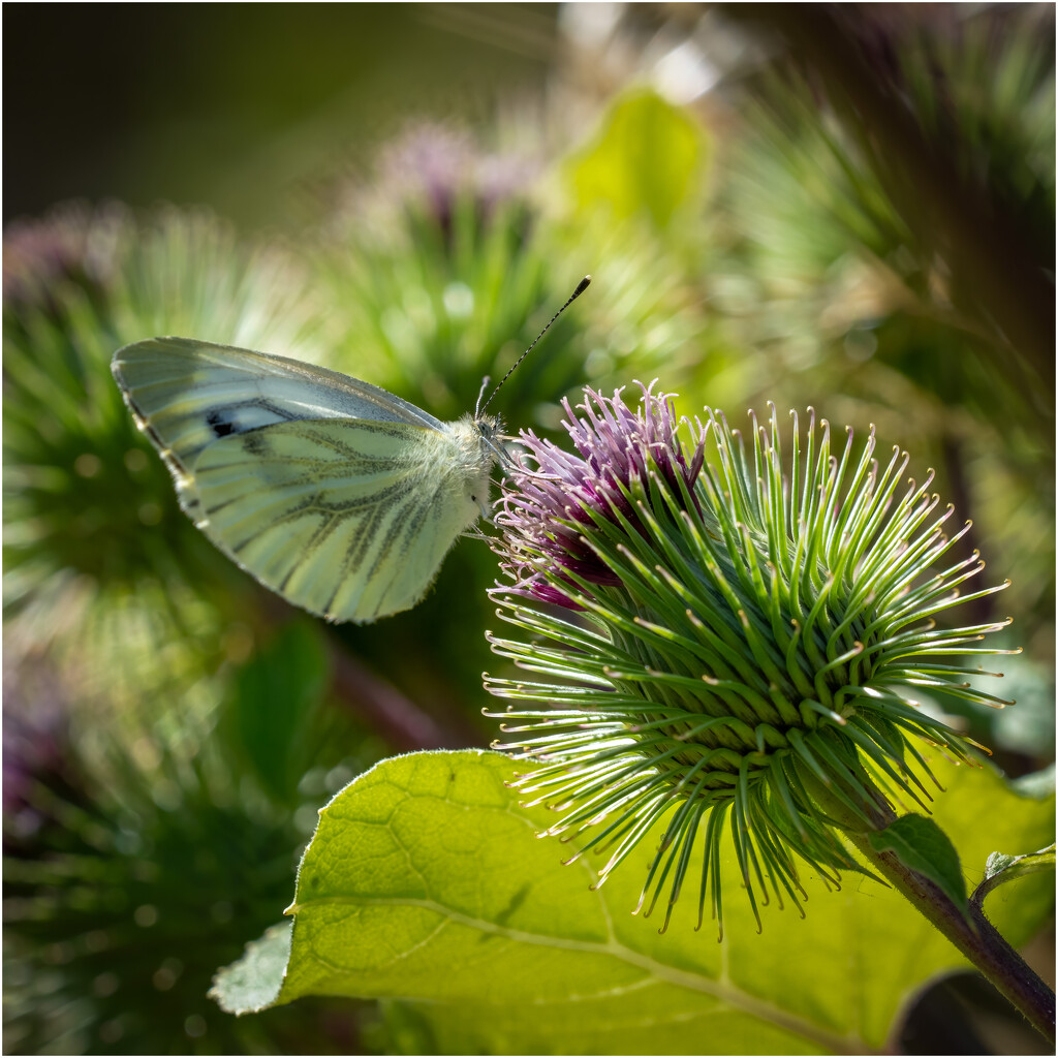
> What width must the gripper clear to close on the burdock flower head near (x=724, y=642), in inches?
Approximately 1.2 in.
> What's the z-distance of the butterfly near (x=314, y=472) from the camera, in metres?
Approximately 0.122 m.
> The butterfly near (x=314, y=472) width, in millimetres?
Approximately 28 mm.
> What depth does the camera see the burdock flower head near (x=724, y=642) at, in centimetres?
Approximately 9.1 cm.
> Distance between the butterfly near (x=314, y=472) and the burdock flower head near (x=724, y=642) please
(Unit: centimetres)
Approximately 4.3 cm.
